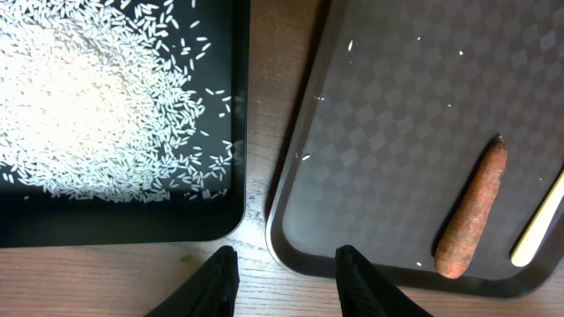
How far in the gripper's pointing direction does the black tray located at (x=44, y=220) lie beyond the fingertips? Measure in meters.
0.083 meters ahead.
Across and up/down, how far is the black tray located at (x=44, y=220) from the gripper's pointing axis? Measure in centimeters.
It's 16.2 centimeters left and 5.0 centimeters down.
